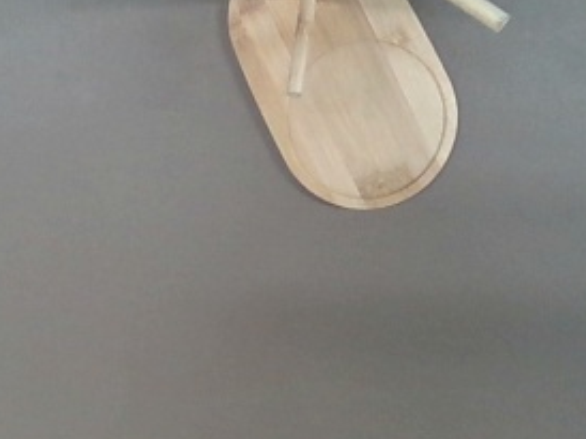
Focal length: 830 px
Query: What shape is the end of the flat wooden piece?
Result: The end of the flat wooden piece is rounded.
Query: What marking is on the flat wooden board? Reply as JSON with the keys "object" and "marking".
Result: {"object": "flat wooden board", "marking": "circular groove"}
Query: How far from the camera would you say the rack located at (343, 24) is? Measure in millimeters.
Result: 633
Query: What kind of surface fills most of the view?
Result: A plain grey surface
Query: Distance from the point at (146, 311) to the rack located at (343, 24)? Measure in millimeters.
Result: 269
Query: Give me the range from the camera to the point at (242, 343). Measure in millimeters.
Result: 667
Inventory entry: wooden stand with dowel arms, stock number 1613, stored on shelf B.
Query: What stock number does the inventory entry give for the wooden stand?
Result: The stock number given for the wooden stand is 1613.
